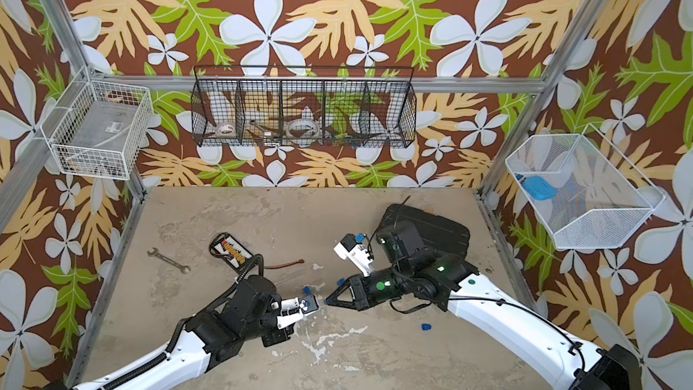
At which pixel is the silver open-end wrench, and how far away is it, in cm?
(184, 269), 102.9 cm
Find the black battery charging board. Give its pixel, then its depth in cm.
(224, 244), 106.2 cm
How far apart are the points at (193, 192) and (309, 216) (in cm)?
41.0
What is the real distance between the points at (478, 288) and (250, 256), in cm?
64.8
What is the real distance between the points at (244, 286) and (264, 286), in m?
0.04
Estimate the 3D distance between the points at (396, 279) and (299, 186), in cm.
68.3
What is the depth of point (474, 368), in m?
0.86
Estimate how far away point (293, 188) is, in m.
1.24
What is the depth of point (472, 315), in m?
0.53
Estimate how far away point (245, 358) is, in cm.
87.3
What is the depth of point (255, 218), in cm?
115.7
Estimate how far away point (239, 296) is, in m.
0.61
